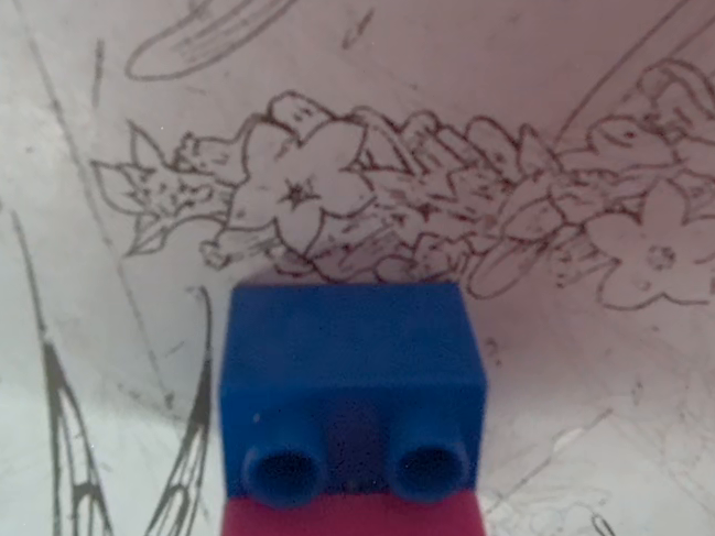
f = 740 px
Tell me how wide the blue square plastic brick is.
about 31 millimeters
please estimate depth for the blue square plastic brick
about 87 millimeters
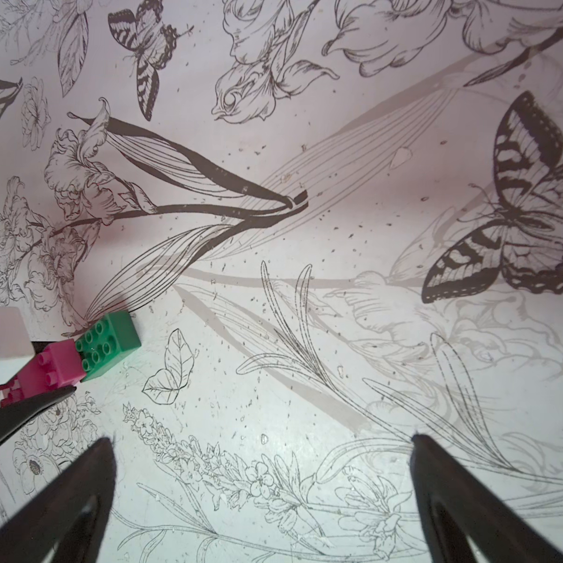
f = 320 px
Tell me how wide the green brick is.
about 35 millimeters
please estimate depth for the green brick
about 245 millimeters
